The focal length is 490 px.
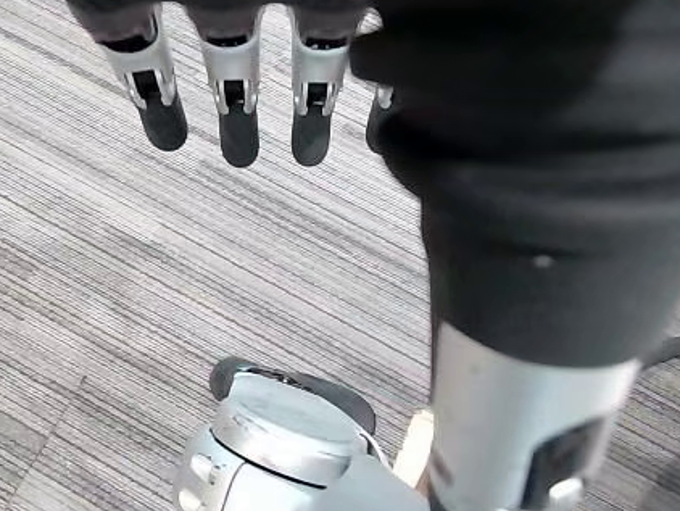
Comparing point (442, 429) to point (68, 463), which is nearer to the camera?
point (442, 429)

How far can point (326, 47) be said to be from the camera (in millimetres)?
151

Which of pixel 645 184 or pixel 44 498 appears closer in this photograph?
pixel 645 184

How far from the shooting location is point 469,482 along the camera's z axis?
0.285ft

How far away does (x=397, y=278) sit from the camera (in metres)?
0.619

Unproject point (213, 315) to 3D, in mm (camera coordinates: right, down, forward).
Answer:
(-152, 72, 570)

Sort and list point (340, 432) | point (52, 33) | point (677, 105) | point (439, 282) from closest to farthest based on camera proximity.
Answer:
point (677, 105)
point (439, 282)
point (340, 432)
point (52, 33)

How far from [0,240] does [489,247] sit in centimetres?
65.3

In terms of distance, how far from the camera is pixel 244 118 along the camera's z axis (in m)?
0.181

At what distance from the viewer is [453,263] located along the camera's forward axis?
7.0 cm

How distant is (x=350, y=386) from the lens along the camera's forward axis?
22.60 inches

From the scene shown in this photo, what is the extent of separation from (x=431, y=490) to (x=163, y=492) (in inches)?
20.30

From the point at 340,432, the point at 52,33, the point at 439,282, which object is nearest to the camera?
the point at 439,282

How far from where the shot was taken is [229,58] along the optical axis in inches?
5.80

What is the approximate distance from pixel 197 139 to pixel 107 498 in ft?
1.450

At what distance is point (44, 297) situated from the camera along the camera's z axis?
0.547 meters

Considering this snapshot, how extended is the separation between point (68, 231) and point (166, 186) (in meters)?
0.131

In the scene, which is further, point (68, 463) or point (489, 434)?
point (68, 463)

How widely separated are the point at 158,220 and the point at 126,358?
17.3 centimetres

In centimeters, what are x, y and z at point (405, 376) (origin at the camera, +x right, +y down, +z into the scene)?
(7.6, 14.5, 58.7)

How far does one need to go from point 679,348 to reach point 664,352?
0.059 ft

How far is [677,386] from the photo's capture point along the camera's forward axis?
2.017 ft

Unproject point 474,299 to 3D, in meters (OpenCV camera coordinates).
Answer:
(0.018, 0.006, 0.070)
